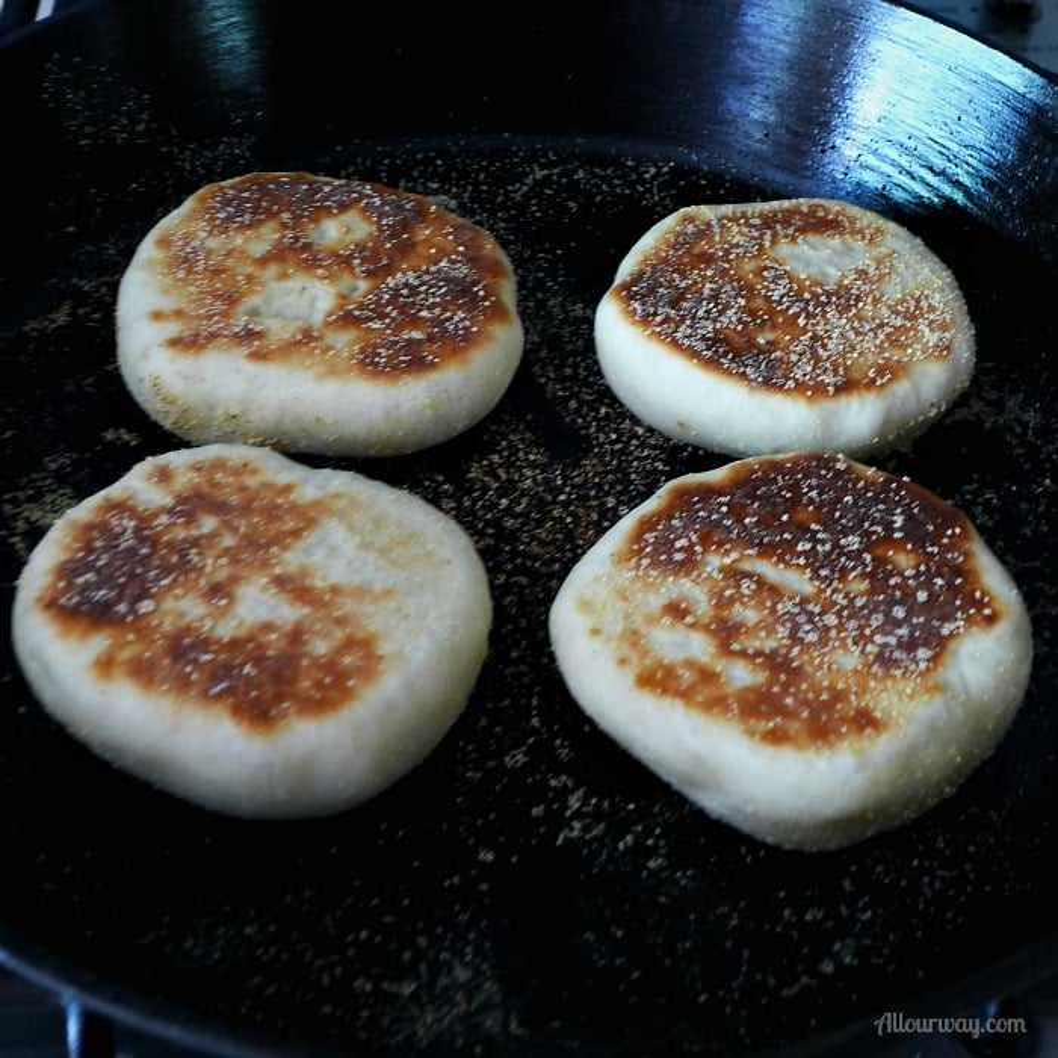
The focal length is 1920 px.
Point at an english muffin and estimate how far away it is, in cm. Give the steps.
Position in the image: (253, 631)
Edge pixels: (17, 608), (484, 649)
Size in the image = sqrt((484 - 17)**2 + (649 - 608)**2) = 469 px
Real size ~ 9.2 cm
Depth = focal length * real size / size in the image = 1920 * 9.2 / 469 = 37.7 cm
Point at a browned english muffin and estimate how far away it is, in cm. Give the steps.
Position in the image: (795, 647)
Edge pixels: (555, 611), (1027, 679)
Size in the image = sqrt((1027 - 555)**2 + (679 - 611)**2) = 477 px
Real size ~ 9.3 cm
Depth = focal length * real size / size in the image = 1920 * 9.3 / 477 = 37.4 cm
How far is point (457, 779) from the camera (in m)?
0.382
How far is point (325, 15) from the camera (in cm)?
50.6
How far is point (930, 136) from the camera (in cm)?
50.3
